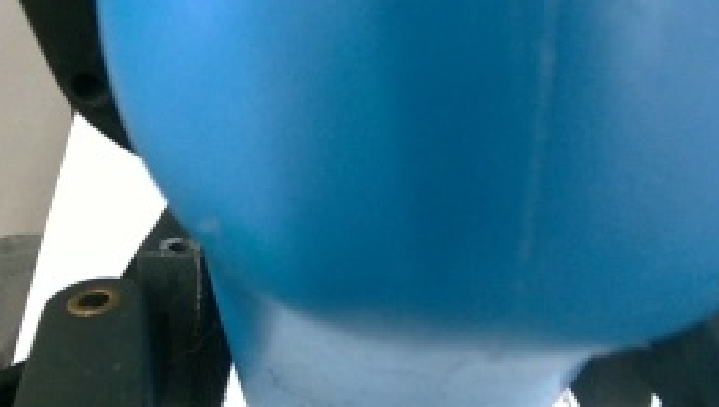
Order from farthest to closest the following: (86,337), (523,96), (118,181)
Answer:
1. (118,181)
2. (86,337)
3. (523,96)

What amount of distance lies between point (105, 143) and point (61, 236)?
60 millimetres

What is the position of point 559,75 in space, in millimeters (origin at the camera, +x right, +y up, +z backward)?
(13, 9, -41)

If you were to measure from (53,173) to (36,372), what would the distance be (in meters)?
1.143

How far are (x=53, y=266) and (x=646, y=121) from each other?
0.318 m

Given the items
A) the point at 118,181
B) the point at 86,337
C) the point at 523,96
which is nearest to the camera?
the point at 523,96

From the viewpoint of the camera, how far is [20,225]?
101.3 centimetres

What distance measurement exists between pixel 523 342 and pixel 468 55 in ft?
0.087

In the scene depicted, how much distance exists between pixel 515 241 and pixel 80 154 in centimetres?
33.7

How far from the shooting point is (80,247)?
12.09 inches

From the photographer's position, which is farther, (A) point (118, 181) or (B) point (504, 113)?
(A) point (118, 181)

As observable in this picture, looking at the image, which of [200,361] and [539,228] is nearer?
[539,228]

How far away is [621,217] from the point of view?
0.046m

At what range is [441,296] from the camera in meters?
0.049

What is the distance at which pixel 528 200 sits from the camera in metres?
0.045

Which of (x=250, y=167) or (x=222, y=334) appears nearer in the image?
(x=250, y=167)

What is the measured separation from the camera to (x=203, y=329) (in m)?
0.079

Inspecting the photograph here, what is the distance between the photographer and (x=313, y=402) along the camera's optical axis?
72 mm

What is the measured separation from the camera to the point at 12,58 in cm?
119.2

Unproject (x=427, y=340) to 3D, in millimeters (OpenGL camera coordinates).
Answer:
(6, -12, -52)

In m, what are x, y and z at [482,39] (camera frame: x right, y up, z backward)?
(0.008, 0.011, -0.039)

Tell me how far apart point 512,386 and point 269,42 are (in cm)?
4.4

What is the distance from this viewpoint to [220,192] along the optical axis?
0.151 feet
